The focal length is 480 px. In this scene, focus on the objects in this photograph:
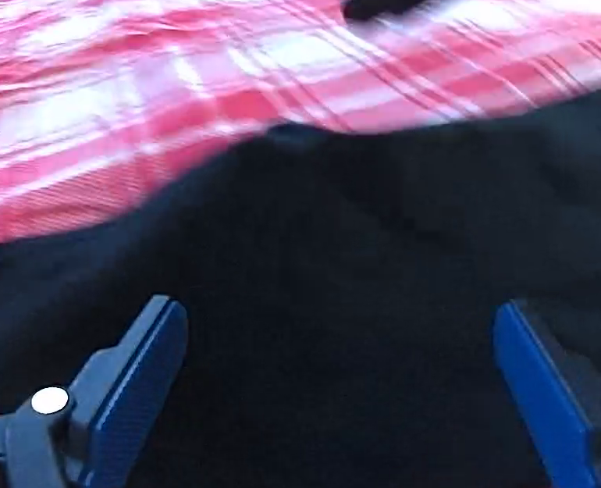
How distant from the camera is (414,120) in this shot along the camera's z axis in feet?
0.788

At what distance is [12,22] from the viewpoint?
400mm

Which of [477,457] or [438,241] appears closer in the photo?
[477,457]

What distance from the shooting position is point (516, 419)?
0.428 ft

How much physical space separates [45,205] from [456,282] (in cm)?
17.7

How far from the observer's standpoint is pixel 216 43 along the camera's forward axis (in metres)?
0.314

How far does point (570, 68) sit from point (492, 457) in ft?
0.878

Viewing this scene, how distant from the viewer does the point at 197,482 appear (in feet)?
0.400

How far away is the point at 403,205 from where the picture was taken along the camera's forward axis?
18.1 cm

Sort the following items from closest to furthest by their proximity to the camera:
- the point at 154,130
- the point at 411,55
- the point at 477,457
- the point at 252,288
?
the point at 477,457
the point at 252,288
the point at 154,130
the point at 411,55

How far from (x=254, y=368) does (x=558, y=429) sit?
0.091m

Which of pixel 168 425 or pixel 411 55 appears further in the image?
pixel 411 55

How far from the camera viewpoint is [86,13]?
383 mm

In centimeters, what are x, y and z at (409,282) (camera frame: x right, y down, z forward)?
(3.7, 1.4, 16.2)

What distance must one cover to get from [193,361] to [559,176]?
0.170 meters

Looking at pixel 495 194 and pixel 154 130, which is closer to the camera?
pixel 495 194

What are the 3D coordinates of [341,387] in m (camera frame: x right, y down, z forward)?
(0.012, 0.044, 0.140)

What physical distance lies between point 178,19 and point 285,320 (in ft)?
0.987

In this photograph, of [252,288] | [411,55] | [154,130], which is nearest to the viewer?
[252,288]

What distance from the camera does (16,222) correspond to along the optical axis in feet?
0.620

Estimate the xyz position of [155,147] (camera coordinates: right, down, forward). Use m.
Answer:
(-0.071, -0.045, 0.223)

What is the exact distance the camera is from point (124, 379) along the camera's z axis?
0.290ft

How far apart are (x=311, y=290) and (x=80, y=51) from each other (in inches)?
11.19
